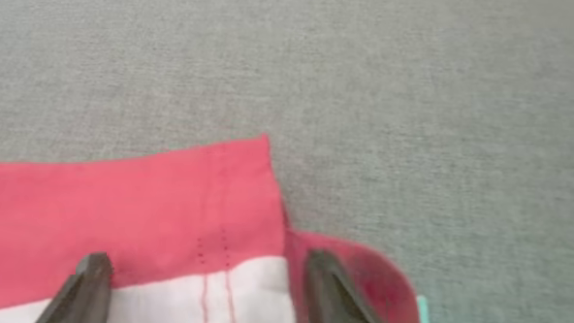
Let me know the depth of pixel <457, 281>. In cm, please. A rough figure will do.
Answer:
14 centimetres
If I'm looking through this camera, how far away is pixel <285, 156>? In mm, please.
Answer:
176 millimetres
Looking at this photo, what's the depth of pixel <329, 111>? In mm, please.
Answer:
194 millimetres
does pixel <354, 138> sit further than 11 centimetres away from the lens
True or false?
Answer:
True
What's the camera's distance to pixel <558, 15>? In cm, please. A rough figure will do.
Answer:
25 centimetres
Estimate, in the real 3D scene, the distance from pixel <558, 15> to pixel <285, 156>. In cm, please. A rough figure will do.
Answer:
16 centimetres
